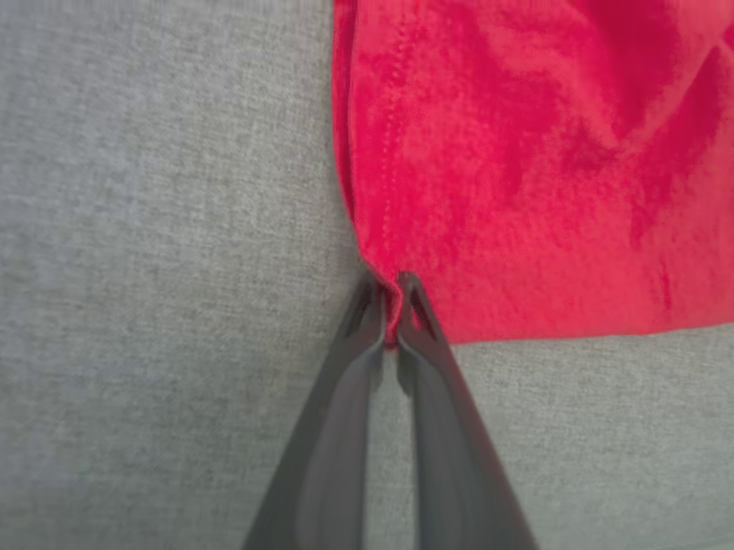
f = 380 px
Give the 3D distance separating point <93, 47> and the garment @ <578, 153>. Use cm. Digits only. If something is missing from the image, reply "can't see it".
13.1

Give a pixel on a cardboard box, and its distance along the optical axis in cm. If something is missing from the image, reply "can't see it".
can't see it

